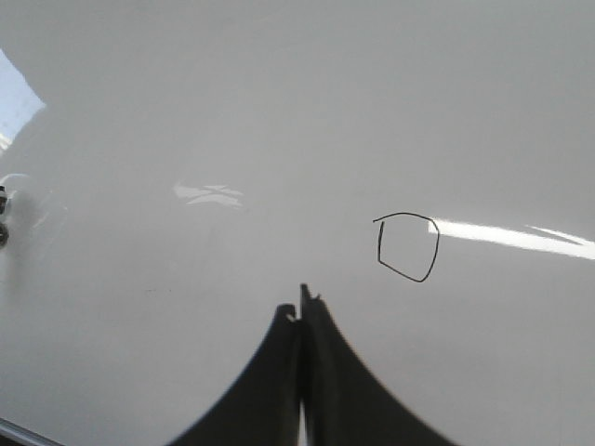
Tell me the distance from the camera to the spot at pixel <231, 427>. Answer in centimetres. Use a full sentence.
Looking through the camera, the spot at pixel <231, 427> is about 6.5 cm away.
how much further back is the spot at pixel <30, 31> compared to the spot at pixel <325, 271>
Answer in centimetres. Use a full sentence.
The camera's distance to the spot at pixel <30, 31> is greater than its distance to the spot at pixel <325, 271> by 17.1 cm.
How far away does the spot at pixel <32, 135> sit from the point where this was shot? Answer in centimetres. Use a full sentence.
The estimated depth of the spot at pixel <32, 135> from the camera is 58.4 cm.
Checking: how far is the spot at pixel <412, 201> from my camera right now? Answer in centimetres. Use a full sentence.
Relative to the camera, the spot at pixel <412, 201> sits at a depth of 42.0 cm.
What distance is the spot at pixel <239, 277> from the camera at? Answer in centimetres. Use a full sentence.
From where the picture was taken, the spot at pixel <239, 277> is about 46.8 cm away.
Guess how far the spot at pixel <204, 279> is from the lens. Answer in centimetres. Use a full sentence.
The distance between the lens and the spot at pixel <204, 279> is 48.2 cm.
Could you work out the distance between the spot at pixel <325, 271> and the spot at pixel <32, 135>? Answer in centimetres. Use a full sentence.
distance from the spot at pixel <325, 271> to the spot at pixel <32, 135> is roughly 42.0 cm
